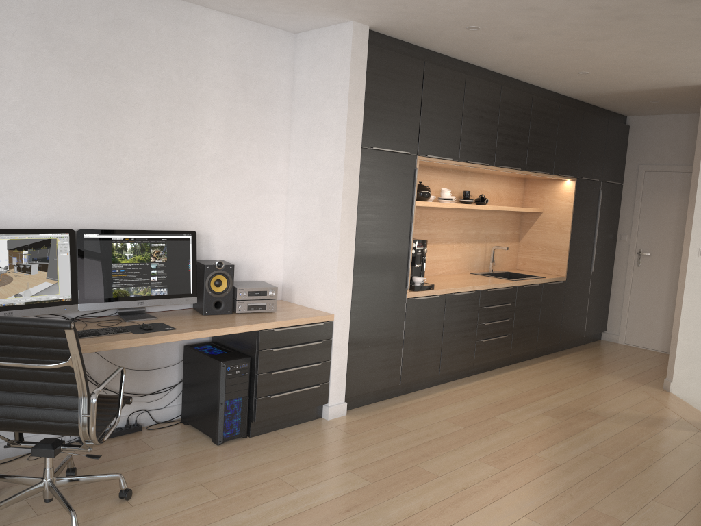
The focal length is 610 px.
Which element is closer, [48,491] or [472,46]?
[48,491]

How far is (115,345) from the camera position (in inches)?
123

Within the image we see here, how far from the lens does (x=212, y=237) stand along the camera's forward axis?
4.12m

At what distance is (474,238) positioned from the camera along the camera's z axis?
626 centimetres

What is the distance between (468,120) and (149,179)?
2.59 m

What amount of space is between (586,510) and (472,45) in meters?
3.13

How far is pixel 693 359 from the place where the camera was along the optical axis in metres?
5.40

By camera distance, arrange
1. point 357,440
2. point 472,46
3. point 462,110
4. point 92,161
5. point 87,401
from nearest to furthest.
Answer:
point 87,401 < point 92,161 < point 357,440 < point 472,46 < point 462,110

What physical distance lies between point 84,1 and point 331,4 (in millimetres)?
1394

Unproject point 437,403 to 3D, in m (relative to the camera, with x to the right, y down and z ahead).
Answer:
(0.68, 1.10, 4.75)

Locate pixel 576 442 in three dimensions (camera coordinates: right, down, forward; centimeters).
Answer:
(154, 122, 413)

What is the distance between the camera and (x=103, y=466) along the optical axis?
3347 millimetres

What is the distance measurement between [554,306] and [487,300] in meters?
1.31

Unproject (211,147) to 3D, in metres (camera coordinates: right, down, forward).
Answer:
(-0.92, -0.77, 4.03)

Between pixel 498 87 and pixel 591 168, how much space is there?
6.58ft

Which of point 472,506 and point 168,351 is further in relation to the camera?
point 168,351

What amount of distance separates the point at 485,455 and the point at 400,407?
901mm

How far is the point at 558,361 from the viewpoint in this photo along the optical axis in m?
6.29

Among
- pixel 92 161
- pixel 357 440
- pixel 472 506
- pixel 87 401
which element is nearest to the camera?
pixel 87 401

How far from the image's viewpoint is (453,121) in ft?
15.8

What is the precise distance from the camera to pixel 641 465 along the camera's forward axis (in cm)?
383

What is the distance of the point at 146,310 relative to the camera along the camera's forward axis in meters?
3.85

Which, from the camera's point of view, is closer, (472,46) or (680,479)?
(680,479)
